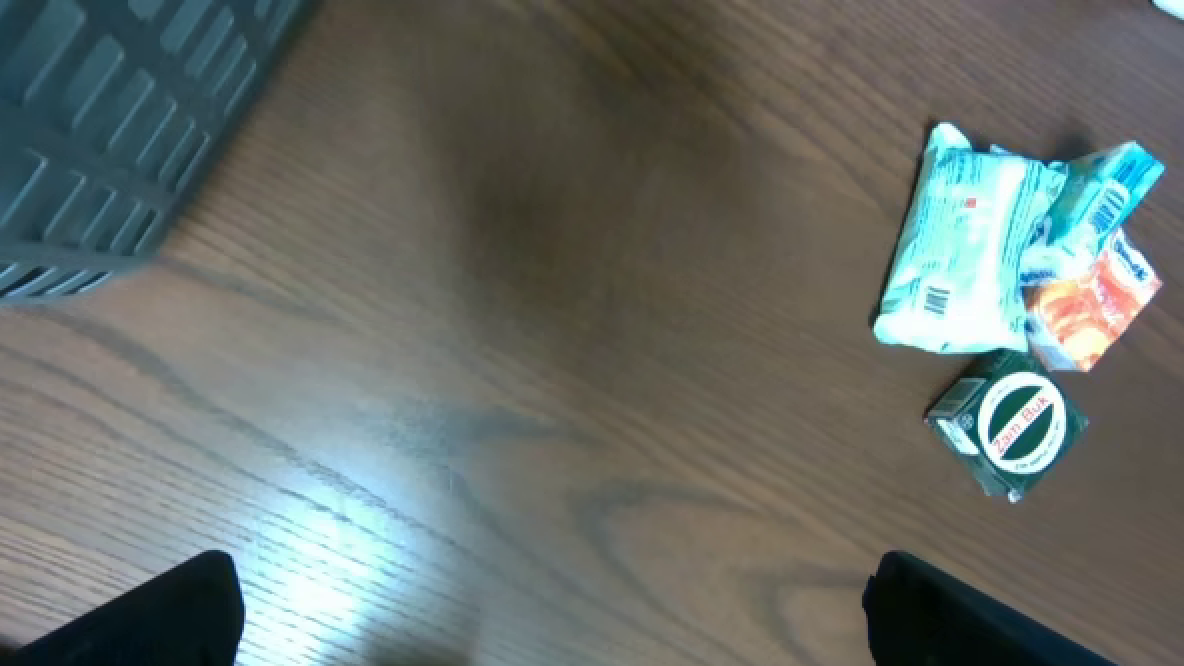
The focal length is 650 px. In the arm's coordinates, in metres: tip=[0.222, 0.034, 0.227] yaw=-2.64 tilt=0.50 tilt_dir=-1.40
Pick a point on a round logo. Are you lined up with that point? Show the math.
Round logo: at (1021, 409)
Where the gripper would land: (464, 431)
Gap right in the picture ≈ 0.301 m
Gap up in the picture ≈ 0.013 m
Picture right, in the arm's axes = (cos(yaw), sin(yaw)) = (cos(-2.64), sin(-2.64)) = (-0.877, -0.481)
Picture up, in the arm's axes = (-sin(yaw), cos(yaw)) = (0.481, -0.877)
Move = gap right × picture right + gap up × picture up = 0.301 × (-0.877, -0.481) + 0.013 × (0.481, -0.877) = (-0.258, -0.156) m
Target = tip + move = (0.222, 0.034) + (-0.258, -0.156) = (-0.036, -0.122) m
Length of the move = √((-0.258)² + (-0.156)²) = 0.301 m
Lined up (within 0.02 m)? 0.301 ≥ 0.02, so no
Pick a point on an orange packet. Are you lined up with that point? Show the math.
Orange packet: at (1085, 309)
Where the gripper would land: (464, 431)
Gap right in the picture ≈ 0.334 m
Gap up in the picture ≈ 0.068 m
Picture right, in the arm's axes = (cos(yaw), sin(yaw)) = (cos(-2.64), sin(-2.64)) = (-0.877, -0.481)
Picture up, in the arm's axes = (-sin(yaw), cos(yaw)) = (0.481, -0.877)
Move = gap right × picture right + gap up × picture up = 0.334 × (-0.877, -0.481) + 0.068 × (0.481, -0.877) = (-0.260, -0.220) m
Target = tip + move = (0.222, 0.034) + (-0.260, -0.220) = (-0.038, -0.186) m
Length of the move = √((-0.260)² + (-0.220)²) = 0.341 m
Lined up (within 0.02 m)? 0.341 ≥ 0.02, so no
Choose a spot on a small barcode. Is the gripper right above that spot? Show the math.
Small barcode: at (1115, 199)
Where the gripper would land: (464, 431)
Gap right in the picture ≈ 0.326 m
Gap up in the picture ≈ 0.122 m
Picture right, in the arm's axes = (cos(yaw), sin(yaw)) = (cos(-2.64), sin(-2.64)) = (-0.877, -0.481)
Picture up, in the arm's axes = (-sin(yaw), cos(yaw)) = (0.481, -0.877)
Move = gap right × picture right + gap up × picture up = 0.326 × (-0.877, -0.481) + 0.122 × (0.481, -0.877) = (-0.227, -0.264) m
Target = tip + move = (0.222, 0.034) + (-0.227, -0.264) = (-0.005, -0.230) m
Length of the move = √((-0.227)² + (-0.264)²) = 0.348 m
Lined up (within 0.02 m)? 0.348 ≥ 0.02, so no
